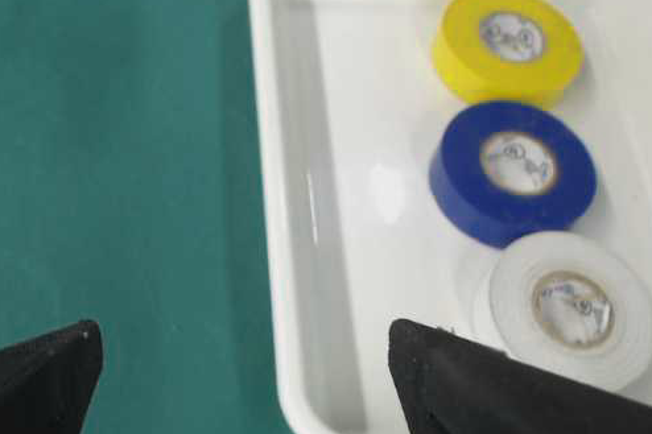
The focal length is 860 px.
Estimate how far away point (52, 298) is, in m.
0.352
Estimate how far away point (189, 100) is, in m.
0.410
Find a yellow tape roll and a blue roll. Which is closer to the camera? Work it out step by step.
Yellow tape roll: pixel (503, 44), depth ≈ 43.5 cm
Blue roll: pixel (512, 174), depth ≈ 39.4 cm
Depths: 39.4 < 43.5
Closer to the camera: blue roll
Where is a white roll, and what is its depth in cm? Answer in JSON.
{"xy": [568, 310], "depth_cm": 36.4}
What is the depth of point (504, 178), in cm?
39.2
